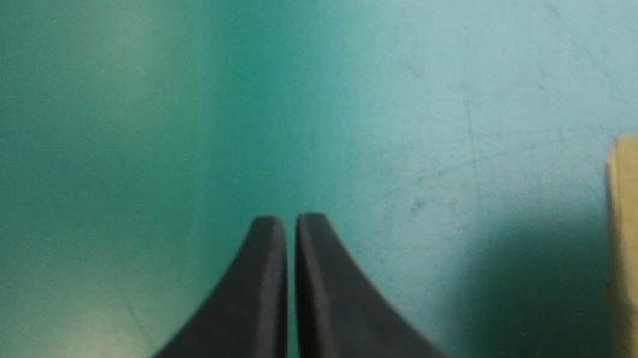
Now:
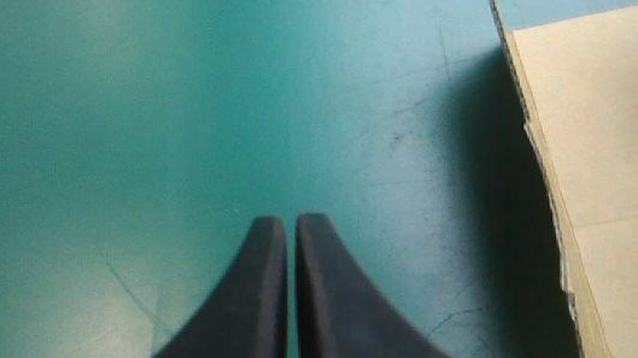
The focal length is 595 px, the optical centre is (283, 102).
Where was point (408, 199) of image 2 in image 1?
[425, 266]
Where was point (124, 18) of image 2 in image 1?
[167, 66]
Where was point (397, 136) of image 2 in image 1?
[419, 203]
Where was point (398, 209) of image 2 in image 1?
[415, 275]
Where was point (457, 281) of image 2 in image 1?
[469, 355]
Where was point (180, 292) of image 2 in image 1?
hidden
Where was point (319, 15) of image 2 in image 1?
[351, 79]
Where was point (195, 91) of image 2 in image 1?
[227, 140]
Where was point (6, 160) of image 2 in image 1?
[40, 190]
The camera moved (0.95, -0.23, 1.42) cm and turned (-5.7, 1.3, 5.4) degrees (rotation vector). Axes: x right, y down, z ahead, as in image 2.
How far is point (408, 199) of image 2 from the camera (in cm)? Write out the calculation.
Match in image 1: (425, 266)
Lens distortion: small
Without the rotation = (425, 266) rotated by (5.7, -1.3, -5.4) degrees = (420, 190)
Parallax in x = 420 − 408 = 12 px
Pixels from centre = 420 − 283 = 137 px
Depth = (focal length × move right − pixels from centre × move ahead) ÷ parallax = (595 × 0.95 − 137 × 1.42) ÷ 12 = (565.25 − 194.54) ÷ 12 = 370.71 ÷ 12 = 30.9 cm
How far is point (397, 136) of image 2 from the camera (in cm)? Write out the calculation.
Match in image 1: (419, 203)
Lens distortion: small
Without the rotation = (419, 203) rotated by (5.7, -1.3, -5.4) degrees = (409, 130)
Parallax in x = 409 − 397 = 12 px
Pixels from centre = 409 − 283 = 126 px
Depth = (focal length × move right − pixels from centre × move ahead) ÷ parallax = (595 × 0.95 − 126 × 1.42) ÷ 12 = (565.25 − 178.92) ÷ 12 = 386.33 ÷ 12 = 32.2 cm
